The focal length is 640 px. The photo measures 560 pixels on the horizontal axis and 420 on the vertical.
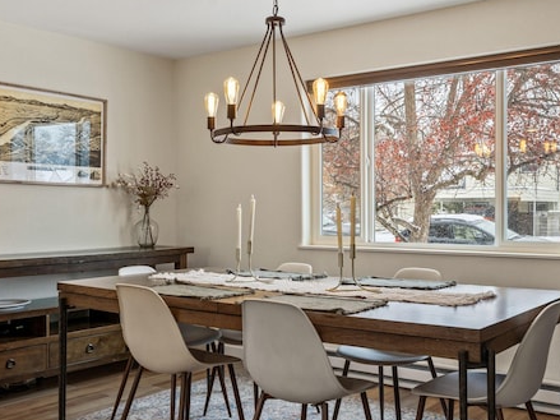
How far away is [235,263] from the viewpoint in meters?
4.82

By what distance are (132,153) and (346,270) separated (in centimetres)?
193

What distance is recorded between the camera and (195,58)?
5.12 metres

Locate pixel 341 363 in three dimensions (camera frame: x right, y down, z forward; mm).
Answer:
(416, 1039, 4307)

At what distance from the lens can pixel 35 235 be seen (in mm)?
4276

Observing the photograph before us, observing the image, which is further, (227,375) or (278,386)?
(227,375)

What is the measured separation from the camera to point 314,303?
2.41m

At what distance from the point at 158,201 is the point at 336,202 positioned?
151 cm

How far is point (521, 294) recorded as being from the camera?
2686 mm

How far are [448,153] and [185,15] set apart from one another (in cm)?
187

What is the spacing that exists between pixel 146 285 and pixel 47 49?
2.17 meters

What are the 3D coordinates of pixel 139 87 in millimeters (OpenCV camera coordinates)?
(-1088, -949, 4993)

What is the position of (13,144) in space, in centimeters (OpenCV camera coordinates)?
(-171, -42, 415)

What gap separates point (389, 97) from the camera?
169 inches

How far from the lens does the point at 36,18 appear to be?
13.3ft

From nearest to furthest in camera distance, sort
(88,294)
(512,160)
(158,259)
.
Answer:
(88,294), (512,160), (158,259)

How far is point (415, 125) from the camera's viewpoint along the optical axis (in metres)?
4.17

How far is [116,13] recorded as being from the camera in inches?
156

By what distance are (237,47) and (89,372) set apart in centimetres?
257

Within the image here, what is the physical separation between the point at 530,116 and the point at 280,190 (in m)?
1.78

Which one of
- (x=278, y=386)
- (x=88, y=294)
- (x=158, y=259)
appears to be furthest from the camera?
(x=158, y=259)

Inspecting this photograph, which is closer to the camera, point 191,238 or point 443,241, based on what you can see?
point 443,241

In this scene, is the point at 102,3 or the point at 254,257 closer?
the point at 102,3
